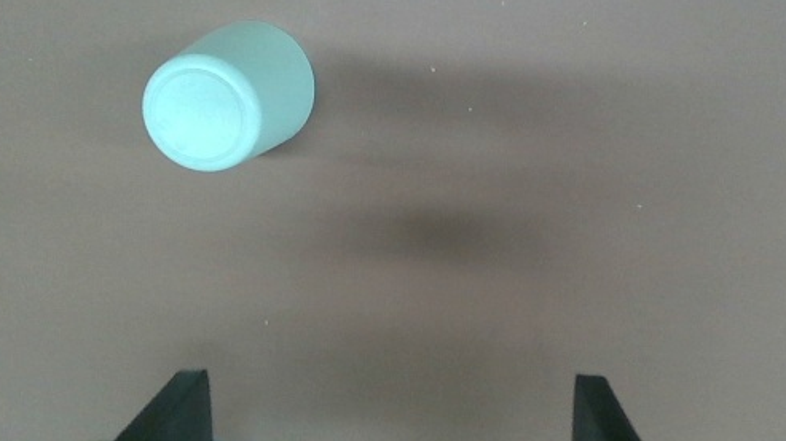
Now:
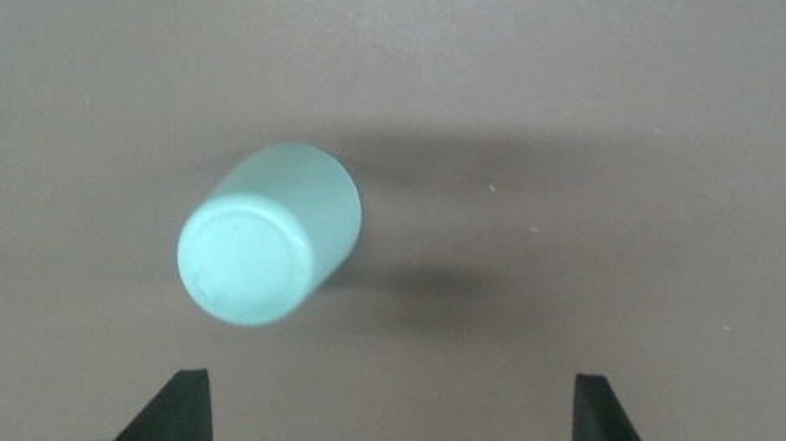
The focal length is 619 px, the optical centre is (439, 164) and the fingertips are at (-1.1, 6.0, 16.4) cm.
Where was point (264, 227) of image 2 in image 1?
[219, 85]
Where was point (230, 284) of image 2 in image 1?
[188, 133]
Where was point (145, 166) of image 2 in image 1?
[118, 36]
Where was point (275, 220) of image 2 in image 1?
[228, 80]
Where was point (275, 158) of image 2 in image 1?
[235, 31]
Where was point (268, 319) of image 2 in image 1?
[222, 166]
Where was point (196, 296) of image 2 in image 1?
[158, 143]
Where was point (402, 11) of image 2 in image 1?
out of view
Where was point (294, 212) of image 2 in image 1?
[246, 76]
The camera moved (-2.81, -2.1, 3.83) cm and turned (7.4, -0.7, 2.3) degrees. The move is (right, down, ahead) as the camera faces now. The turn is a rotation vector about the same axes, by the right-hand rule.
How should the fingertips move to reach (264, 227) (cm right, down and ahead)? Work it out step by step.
Match in image 1: (219, 85)
Lens distortion: small
Without the rotation = (219, 85) rotated by (-7.4, 0.7, -2.3) degrees = (228, 174)
Shift in y = 174 - 227 = -53 px
Pixels from centre = 174 - 164 = 10 px
Depth = (focal length * move down - pixels from centre * move ahead) / shift = (619 * (-2.1) - 10 * 3.83) / (-53) = (-1299.9 - 38.3) / (-53) = -1338.2 / (-53) = 25.2 cm
Right of the camera = (x - centre x) * depth / focal length = (264 - 439) * 25.2 / 619 = -7.1 cm
Down from the camera = (y - centre y) * depth / focal length = (227 - 164) * 25.2 / 619 = 2.6 cm
Offset = (right, down, depth) - fingertips = (-7.1, 2.6, 25.2) - (-1.1, 6.0, 16.4) = (-6.0, -3.4, 8.8) cm
Between the fingers? no
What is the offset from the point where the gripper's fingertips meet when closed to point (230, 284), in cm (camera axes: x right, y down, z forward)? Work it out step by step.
Match in image 1: (188, 133)
Lens distortion: small
Without the rotation = (188, 133) rotated by (-7.4, 0.7, -2.3) degrees = (197, 223)
Shift in y = 223 - 284 = -61 px
Pixels from centre = 223 - 164 = 59 px
Depth = (focal length * move down - pixels from centre * move ahead) / shift = (619 * (-2.1) - 59 * 3.83) / (-61) = (-1299.9 - 225.97) / (-61) = -1525.87 / (-61) = 25.0 cm
Right of the camera = (x - centre x) * depth / focal length = (230 - 439) * 25.0 / 619 = -8.4 cm
Down from the camera = (y - centre y) * depth / focal length = (284 - 164) * 25.0 / 619 = 4.8 cm
Offset = (right, down, depth) - fingertips = (-8.4, 4.8, 25.0) - (-1.1, 6.0, 16.4) = (-7.3, -1.2, 8.6) cm
Between the fingers? no
